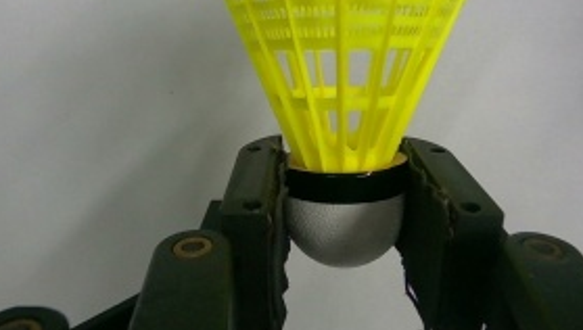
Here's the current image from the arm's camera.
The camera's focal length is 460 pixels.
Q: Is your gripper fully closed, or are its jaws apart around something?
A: My jaws are apart, closed around the base of a shuttlecock rather than fully shut.
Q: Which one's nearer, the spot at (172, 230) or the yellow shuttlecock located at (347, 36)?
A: yellow shuttlecock located at (347, 36)
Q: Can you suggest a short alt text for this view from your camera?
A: Robot gripper holding a yellow shuttlecock
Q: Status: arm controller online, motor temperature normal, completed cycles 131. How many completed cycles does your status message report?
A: The status message reports 131 completed cycles.
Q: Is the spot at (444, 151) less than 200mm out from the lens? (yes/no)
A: Yes.
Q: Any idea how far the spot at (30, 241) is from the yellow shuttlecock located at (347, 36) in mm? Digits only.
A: 132
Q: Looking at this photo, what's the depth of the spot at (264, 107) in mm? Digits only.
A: 164
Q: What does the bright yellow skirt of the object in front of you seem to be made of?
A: Molded plastic
